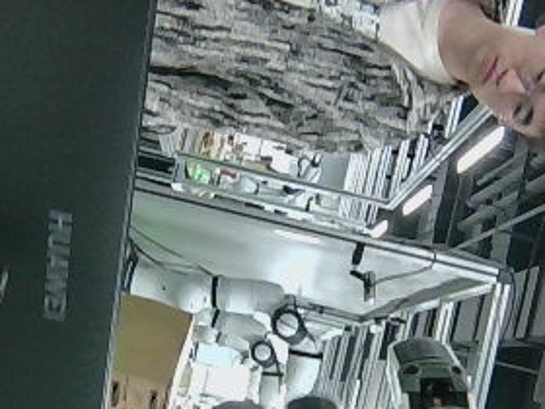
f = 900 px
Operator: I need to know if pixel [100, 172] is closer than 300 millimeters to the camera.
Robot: nope
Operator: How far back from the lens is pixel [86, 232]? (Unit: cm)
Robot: 70.1 centimeters
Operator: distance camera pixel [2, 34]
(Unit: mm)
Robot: 641 millimeters
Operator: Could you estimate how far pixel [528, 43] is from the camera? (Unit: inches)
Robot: 57.9 inches
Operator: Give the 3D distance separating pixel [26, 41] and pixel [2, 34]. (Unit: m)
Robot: 0.018 meters
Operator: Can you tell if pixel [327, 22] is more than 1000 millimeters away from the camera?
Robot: yep
